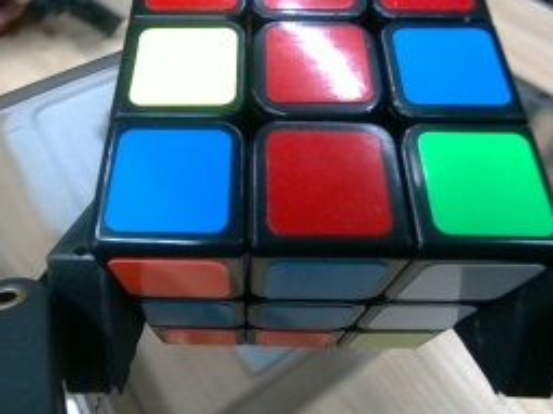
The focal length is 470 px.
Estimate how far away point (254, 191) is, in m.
0.07
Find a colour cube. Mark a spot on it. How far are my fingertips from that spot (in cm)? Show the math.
Where the fingertips would meet: pixel (281, 213), depth ≈ 11.2 cm
Colour cube: pixel (326, 202), depth ≈ 6.4 cm
Forward = object depth - fingertip depth = 6.4 - 11.2 = -4.8 cm
Right of the fingertips ≈ 0.2 cm
Down from the fingertips ≈ -0.4 cm
Distance = √(forward² + right² + down²) = √((-4.8)² + 0.2² + (-0.4)²) = 4.8 cm
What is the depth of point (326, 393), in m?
0.24
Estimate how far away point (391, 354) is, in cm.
25.5
